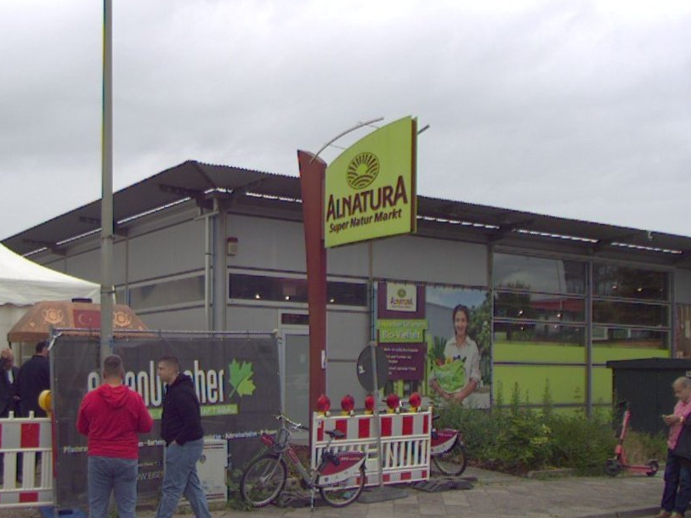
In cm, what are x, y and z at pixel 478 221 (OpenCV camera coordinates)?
(298, -79, 2074)

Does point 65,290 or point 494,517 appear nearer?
point 494,517

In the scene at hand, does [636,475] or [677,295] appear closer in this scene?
[636,475]

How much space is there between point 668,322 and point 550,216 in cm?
709

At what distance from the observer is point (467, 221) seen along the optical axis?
803 inches

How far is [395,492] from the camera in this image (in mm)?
11022

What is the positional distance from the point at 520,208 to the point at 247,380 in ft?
35.6

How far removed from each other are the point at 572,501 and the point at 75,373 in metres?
6.44

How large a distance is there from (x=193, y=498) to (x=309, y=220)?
747 cm

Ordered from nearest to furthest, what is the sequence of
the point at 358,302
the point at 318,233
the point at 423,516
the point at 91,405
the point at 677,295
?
the point at 91,405
the point at 423,516
the point at 318,233
the point at 358,302
the point at 677,295

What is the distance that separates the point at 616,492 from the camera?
12.0 m

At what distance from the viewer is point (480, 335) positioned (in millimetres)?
20660

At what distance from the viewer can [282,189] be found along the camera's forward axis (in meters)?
16.7

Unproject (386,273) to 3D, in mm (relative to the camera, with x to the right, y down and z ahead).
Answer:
(842, 317, 18898)

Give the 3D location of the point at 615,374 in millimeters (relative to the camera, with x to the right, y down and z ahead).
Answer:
(6153, 2640, 21000)

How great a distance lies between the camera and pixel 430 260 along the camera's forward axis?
19.9 metres

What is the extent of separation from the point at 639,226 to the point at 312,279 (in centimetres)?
1089

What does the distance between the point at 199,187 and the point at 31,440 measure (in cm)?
835

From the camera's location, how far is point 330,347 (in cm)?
1771

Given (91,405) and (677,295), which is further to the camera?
(677,295)

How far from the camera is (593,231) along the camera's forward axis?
23.3 meters

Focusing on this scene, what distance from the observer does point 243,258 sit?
1648 cm

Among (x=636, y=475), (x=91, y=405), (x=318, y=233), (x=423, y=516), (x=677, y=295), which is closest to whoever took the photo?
(x=91, y=405)
